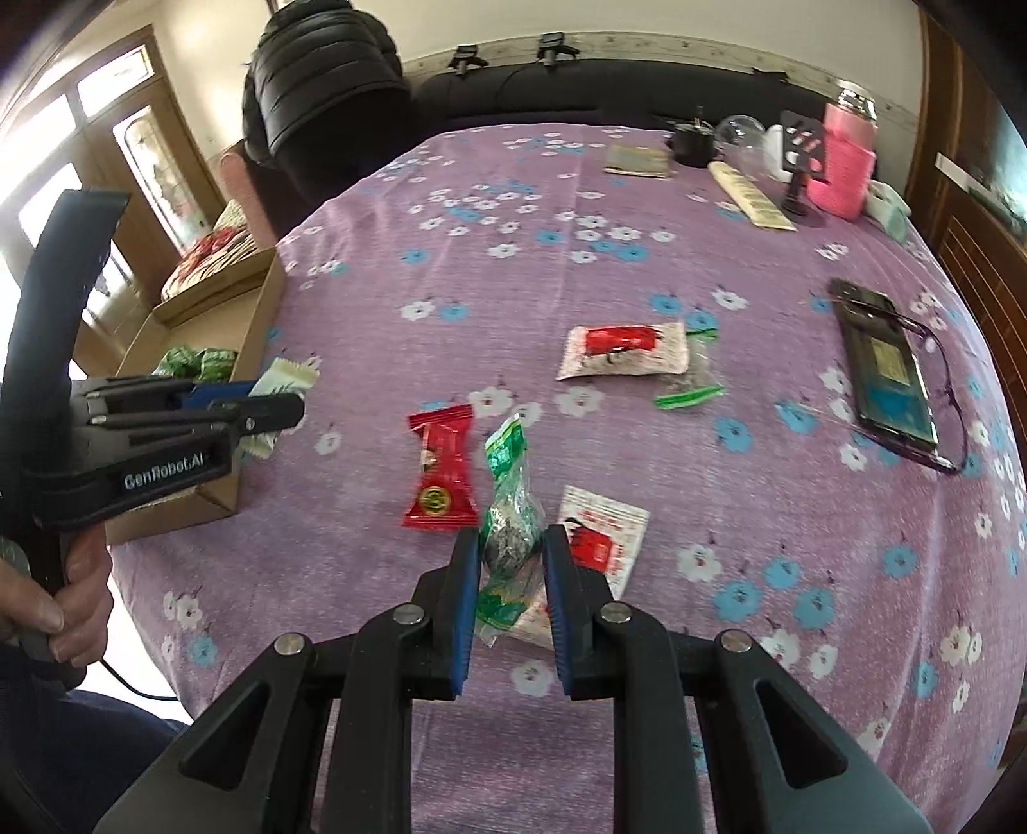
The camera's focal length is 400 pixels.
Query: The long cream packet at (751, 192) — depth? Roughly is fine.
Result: ~30 cm.
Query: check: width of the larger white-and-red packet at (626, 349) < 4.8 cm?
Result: Yes.
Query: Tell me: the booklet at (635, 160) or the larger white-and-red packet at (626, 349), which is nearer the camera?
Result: The larger white-and-red packet.
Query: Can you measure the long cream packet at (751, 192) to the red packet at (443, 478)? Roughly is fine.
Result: ~42 cm.
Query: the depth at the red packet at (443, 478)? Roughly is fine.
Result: ~18 cm.
